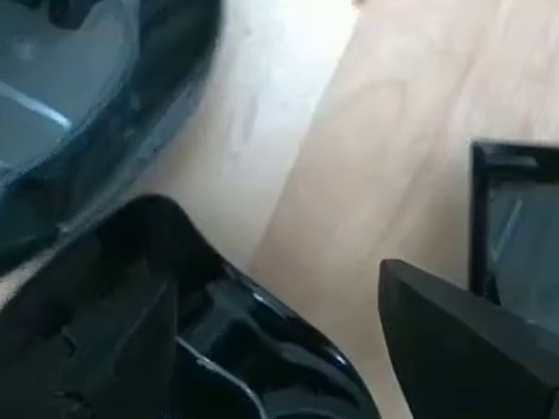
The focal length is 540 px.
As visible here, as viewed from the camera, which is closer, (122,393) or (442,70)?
(122,393)

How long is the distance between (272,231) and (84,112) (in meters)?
0.049

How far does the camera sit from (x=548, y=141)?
0.411ft

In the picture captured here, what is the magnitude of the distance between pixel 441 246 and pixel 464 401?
4.9 centimetres

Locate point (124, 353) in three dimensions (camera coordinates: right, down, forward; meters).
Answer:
(-0.021, 0.019, 0.070)

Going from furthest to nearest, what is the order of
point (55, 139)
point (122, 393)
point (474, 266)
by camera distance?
point (474, 266), point (55, 139), point (122, 393)

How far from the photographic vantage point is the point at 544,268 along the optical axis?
123 millimetres

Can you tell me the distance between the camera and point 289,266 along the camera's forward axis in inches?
4.72

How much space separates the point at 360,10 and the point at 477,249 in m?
0.059

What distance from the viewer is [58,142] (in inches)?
3.58

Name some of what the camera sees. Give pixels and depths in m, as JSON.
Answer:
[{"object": "rounded plate", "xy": [261, 381], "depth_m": 0.102}]

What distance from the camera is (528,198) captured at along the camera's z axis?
0.123 m

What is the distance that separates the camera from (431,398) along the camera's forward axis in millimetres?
89

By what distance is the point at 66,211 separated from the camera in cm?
9.7

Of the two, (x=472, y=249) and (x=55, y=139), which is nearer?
(x=55, y=139)

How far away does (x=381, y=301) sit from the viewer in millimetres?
110

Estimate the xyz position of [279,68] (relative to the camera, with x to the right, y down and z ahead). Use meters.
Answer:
(0.000, -0.032, 0.120)
